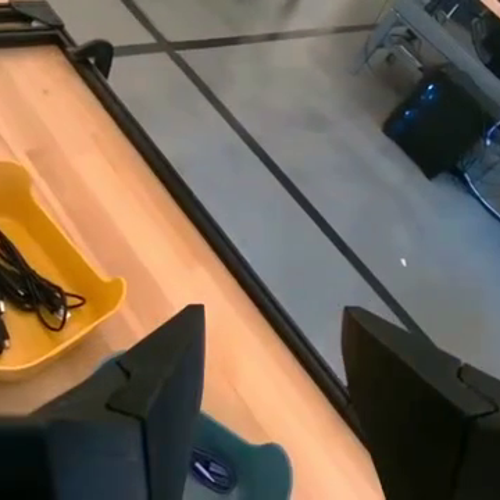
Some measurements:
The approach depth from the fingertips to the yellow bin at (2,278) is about 0.316 m.
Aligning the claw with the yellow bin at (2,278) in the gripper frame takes 0.246 m left and 0.132 m down.
